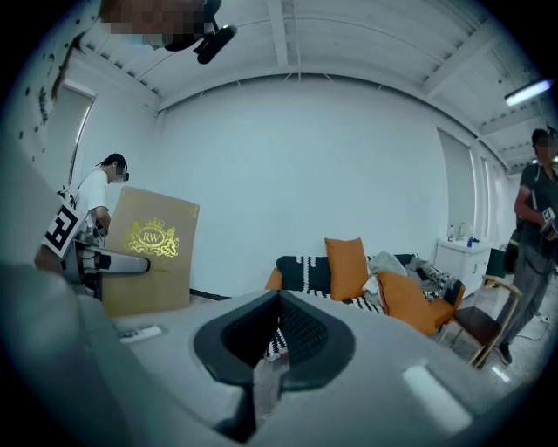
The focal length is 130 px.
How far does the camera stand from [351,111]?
103.9cm

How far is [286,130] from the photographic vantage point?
3.688 ft

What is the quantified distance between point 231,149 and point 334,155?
3.328 ft

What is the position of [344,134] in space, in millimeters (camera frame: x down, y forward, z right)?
(-875, 1074, 624)

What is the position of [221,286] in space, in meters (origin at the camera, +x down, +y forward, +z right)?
(0.710, 1.292, -0.660)

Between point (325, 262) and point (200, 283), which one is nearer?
point (325, 262)

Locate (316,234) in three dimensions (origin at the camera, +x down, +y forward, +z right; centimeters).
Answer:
(10.7, 116.6, 32.2)

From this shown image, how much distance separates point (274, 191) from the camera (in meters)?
1.177

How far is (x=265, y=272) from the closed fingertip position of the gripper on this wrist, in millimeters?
1218

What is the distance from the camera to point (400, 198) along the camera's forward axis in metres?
1.054

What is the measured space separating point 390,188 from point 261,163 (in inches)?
50.70

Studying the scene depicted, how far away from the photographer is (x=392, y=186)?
1056mm

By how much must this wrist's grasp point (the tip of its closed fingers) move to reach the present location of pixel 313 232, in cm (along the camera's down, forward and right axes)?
(3.8, 106.1, 29.7)

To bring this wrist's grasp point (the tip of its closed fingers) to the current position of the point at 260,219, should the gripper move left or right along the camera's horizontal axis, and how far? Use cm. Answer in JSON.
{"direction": "left", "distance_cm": 19.1}

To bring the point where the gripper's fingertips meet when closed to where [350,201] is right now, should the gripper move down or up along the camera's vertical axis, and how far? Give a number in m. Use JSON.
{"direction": "up", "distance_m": 0.250}

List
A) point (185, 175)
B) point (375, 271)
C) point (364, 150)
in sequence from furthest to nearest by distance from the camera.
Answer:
point (185, 175) → point (364, 150) → point (375, 271)

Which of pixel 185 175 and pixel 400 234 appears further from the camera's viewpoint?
pixel 185 175

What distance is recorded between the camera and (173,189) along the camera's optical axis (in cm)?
127.2

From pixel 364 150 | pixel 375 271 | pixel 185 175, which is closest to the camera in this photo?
pixel 375 271

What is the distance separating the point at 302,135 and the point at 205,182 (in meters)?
1.095

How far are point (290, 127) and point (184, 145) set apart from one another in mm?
1268

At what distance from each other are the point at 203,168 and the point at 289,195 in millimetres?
964

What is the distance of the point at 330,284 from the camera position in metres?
1.042

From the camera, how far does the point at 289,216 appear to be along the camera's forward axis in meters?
1.178

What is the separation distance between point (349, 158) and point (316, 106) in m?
0.652

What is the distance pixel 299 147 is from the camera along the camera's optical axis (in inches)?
44.36
